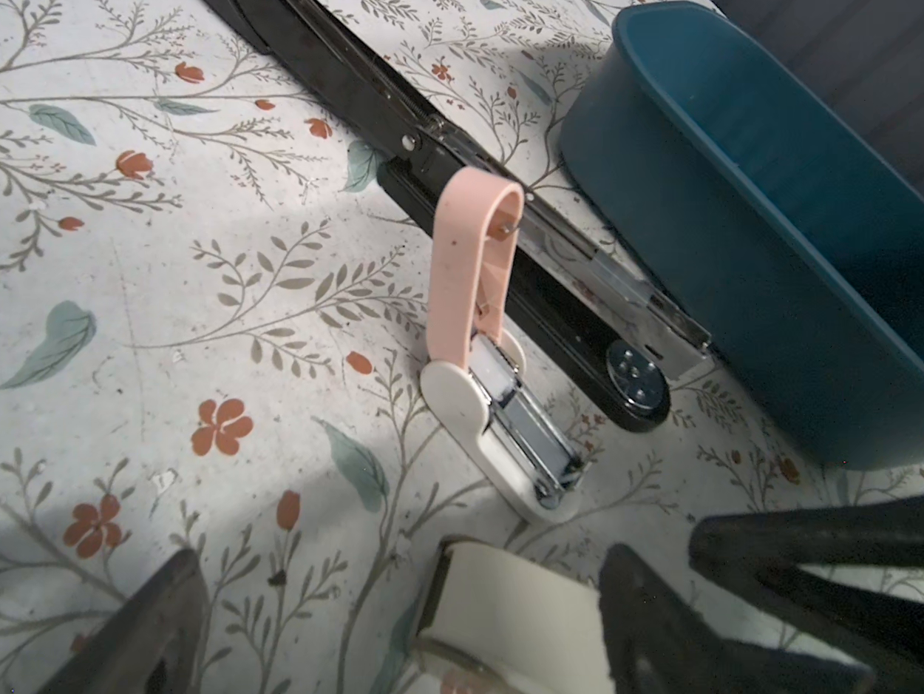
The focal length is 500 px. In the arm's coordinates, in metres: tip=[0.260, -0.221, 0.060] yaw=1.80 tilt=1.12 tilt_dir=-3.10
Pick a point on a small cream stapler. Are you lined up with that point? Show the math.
Small cream stapler: pixel (511, 615)
Going straight down, the gripper lands at: (329, 607)
Gap right in the picture ≈ 0.035 m
Gap up in the picture ≈ -0.004 m
Picture right, in the arm's axes = (cos(yaw), sin(yaw)) = (cos(1.80), sin(1.80)) = (-0.227, 0.974)
Picture up, in the arm's axes = (-sin(yaw), cos(yaw)) = (-0.974, -0.227)
Move = gap right * picture right + gap up * picture up = 0.035 * (-0.227, 0.974) + (-0.004) * (-0.974, -0.227) = (-0.004, 0.035) m
New position = tip + move = (0.260, -0.221) + (-0.004, 0.035) = (0.256, -0.186) m
Length of the move = sqrt((-0.004)^2 + 0.035^2) = 0.035 m
Lined up (within 0.02 m)? 0.035 >= 0.02, so no
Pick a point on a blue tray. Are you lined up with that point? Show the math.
Blue tray: pixel (804, 277)
Going straight down, the gripper lands at: (329, 607)
Gap right in the picture ≈ 0.175 m
Gap up in the picture ≈ 0.106 m
Picture right, in the arm's axes = (cos(yaw), sin(yaw)) = (cos(1.80), sin(1.80)) = (-0.227, 0.974)
Picture up, in the arm's axes = (-sin(yaw), cos(yaw)) = (-0.974, -0.227)
Move = gap right * picture right + gap up * picture up = 0.175 * (-0.227, 0.974) + 0.106 * (-0.974, -0.227) = (-0.143, 0.146) m
New position = tip + move = (0.260, -0.221) + (-0.143, 0.146) = (0.117, -0.075) m
Length of the move = sqrt((-0.143)^2 + 0.146^2) = 0.204 m
Lined up (within 0.02 m)? 0.204 >= 0.02, so no
